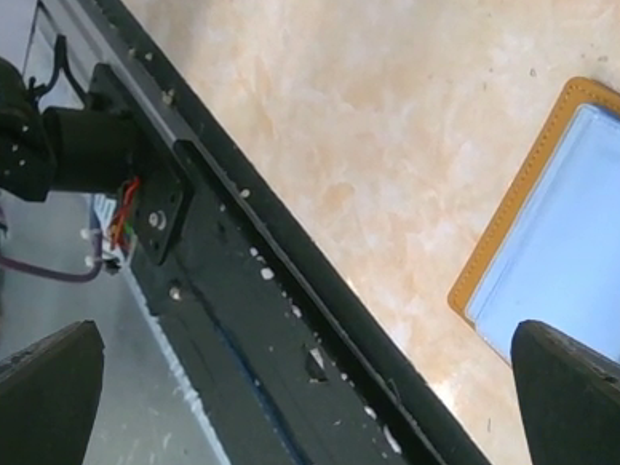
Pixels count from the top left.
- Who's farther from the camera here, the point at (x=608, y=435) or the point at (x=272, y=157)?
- The point at (x=272, y=157), I'd say.
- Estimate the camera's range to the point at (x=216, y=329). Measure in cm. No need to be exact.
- The camera is 44 cm from the point at (x=216, y=329).
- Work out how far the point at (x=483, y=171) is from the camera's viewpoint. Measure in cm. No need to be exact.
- About 28 cm.
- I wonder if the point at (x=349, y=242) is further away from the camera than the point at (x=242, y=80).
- No
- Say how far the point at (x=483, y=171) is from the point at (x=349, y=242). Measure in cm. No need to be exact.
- Just about 9 cm.
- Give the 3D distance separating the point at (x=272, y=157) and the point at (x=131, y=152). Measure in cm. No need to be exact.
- The distance is about 16 cm.
